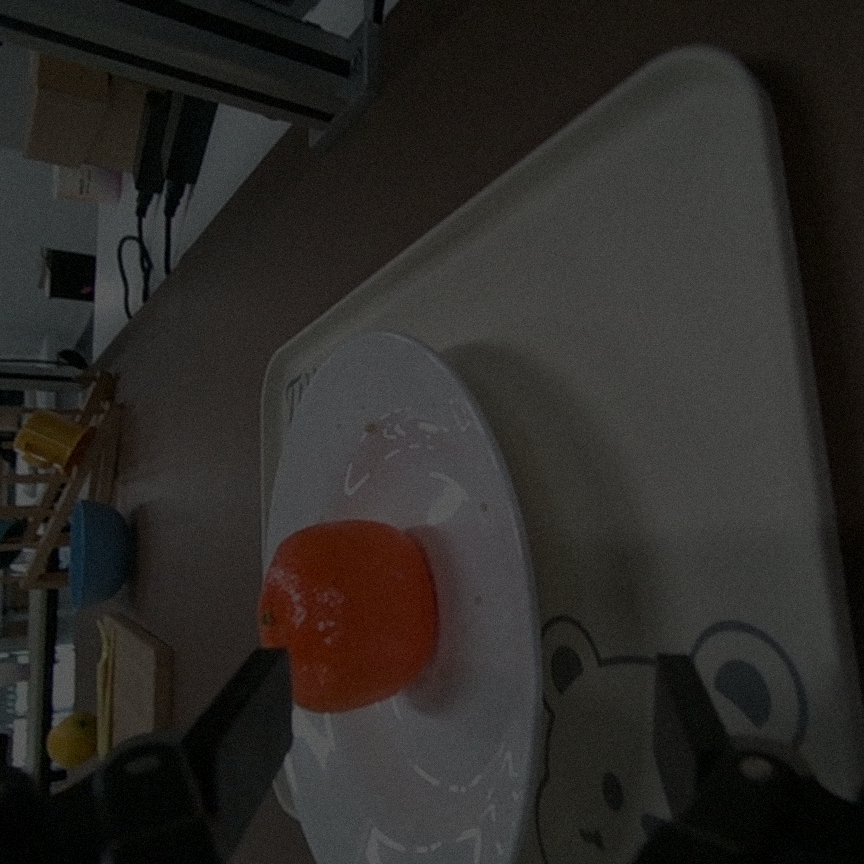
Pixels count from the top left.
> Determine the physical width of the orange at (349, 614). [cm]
Around 6.4 cm
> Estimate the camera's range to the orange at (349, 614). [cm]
Around 23.6 cm
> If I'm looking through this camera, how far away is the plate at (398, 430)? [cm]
Around 25.9 cm
